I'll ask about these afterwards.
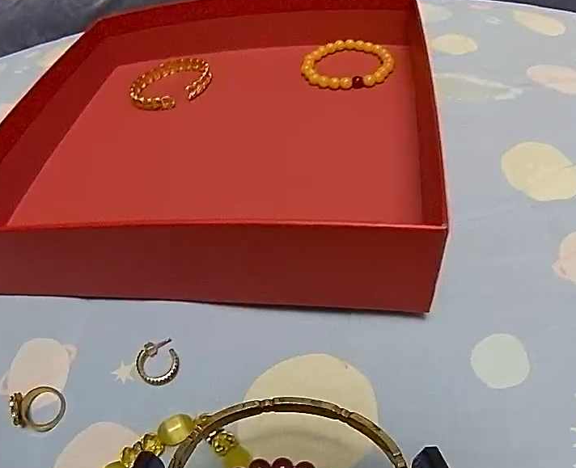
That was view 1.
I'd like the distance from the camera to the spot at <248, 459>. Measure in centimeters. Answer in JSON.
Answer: {"answer_cm": 16.2}
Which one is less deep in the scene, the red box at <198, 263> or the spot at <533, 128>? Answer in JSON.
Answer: {"answer": "red box at <198, 263>"}
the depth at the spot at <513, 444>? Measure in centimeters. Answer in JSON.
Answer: {"answer_cm": 15.6}
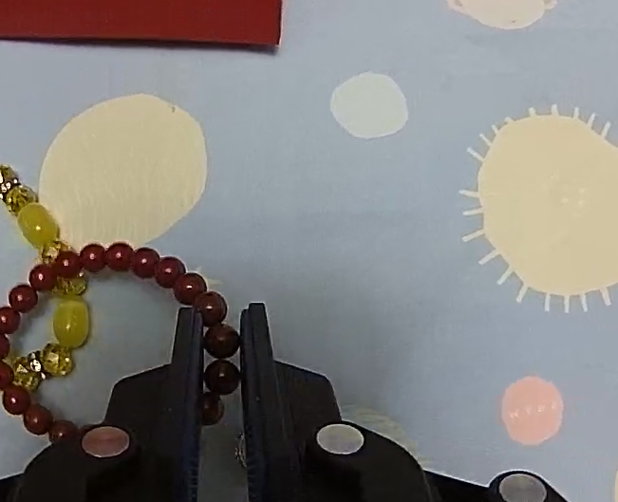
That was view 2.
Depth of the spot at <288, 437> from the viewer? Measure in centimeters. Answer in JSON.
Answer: {"answer_cm": 8.7}
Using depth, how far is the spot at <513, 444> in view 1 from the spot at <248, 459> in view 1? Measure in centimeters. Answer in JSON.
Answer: {"answer_cm": 9.6}
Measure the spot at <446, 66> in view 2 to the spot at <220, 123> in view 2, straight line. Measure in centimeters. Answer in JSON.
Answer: {"answer_cm": 7.8}
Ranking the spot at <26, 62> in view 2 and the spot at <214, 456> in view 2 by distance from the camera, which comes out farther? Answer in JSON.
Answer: {"answer": "spot at <26, 62> in view 2"}
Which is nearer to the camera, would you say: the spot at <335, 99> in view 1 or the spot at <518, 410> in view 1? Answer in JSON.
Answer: {"answer": "spot at <518, 410> in view 1"}
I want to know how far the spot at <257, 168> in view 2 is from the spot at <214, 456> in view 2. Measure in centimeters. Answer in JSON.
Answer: {"answer_cm": 8.2}
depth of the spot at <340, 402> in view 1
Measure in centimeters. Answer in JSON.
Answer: {"answer_cm": 17.7}
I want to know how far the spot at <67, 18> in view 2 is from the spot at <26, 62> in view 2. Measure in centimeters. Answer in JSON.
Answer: {"answer_cm": 2.4}
